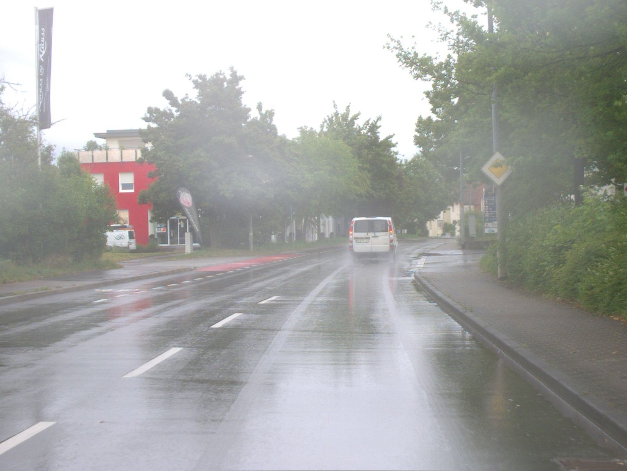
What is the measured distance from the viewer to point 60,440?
30.8 feet

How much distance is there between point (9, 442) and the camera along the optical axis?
9.24 meters

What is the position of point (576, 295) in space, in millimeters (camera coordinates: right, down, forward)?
(4424, 997, 22560)

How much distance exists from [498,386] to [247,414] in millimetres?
20934

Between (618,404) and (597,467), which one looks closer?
(597,467)

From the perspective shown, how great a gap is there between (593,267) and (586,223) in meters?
2.40

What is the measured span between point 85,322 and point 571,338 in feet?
80.3

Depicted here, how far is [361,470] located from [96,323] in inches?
1352

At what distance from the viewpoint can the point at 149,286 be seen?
31.7 metres

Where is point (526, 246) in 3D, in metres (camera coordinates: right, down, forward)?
(4.47, 0.22, 28.21)

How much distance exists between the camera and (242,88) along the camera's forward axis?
67.6 meters

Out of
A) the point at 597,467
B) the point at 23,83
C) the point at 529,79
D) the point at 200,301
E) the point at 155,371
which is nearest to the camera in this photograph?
the point at 597,467

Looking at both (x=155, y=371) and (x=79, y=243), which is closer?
(x=155, y=371)

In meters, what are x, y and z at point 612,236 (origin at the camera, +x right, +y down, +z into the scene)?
(4.79, 0.01, 21.47)

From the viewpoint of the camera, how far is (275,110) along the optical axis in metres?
75.0

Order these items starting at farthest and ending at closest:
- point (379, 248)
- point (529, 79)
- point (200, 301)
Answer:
point (200, 301)
point (379, 248)
point (529, 79)

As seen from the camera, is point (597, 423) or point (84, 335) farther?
point (84, 335)

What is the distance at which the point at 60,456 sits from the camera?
8.74 m

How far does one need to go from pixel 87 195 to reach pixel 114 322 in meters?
5.74

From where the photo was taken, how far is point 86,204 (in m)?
38.0

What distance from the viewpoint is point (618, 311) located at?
19346 millimetres

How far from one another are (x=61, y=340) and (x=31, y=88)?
7266 mm

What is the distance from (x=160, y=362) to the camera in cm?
1436
